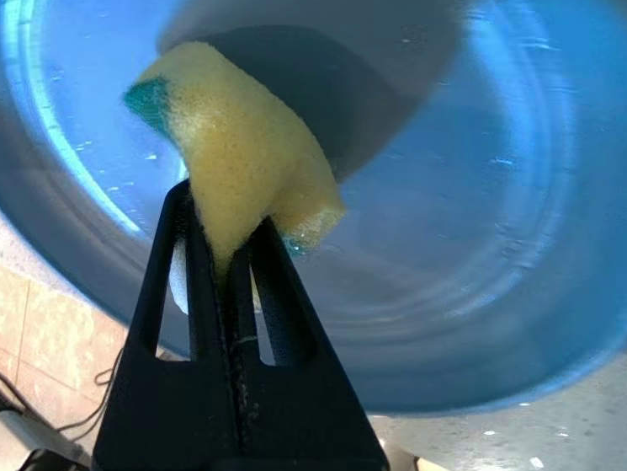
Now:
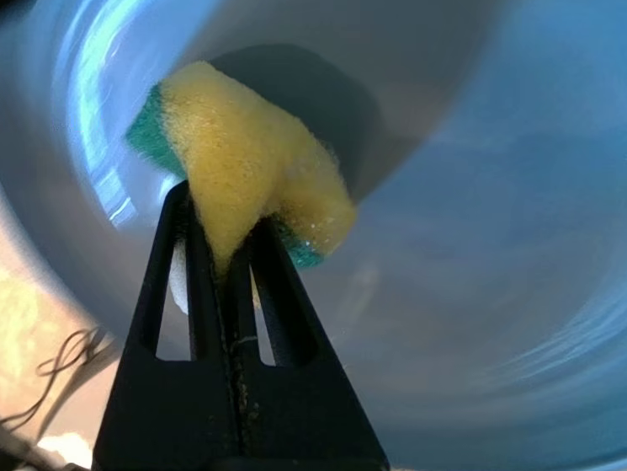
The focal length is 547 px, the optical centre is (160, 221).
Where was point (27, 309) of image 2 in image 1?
[83, 322]
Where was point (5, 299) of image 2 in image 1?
[63, 313]
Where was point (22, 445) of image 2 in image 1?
[75, 449]
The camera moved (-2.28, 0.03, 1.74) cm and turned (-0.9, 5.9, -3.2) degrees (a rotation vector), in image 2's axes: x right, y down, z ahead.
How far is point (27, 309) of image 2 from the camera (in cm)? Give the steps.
Same point in image 1: (83, 322)
Lens distortion: small
Corrected for the turn = (83, 322) rotated by (0.9, -5.9, 3.2) degrees = (19, 309)
Parallax in x = 19 − 27 = -8 px, too small to triangulate
Depth ≈ 152.0 cm
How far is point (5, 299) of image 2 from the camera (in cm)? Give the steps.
Same point in image 1: (63, 313)
Lens distortion: small
Corrected for the turn = (63, 313) rotated by (0.9, -5.9, 3.2) degrees = (-1, 299)
Parallax in x = -1 − 5 = -6 px, too small to triangulate
Depth ≈ 154.9 cm
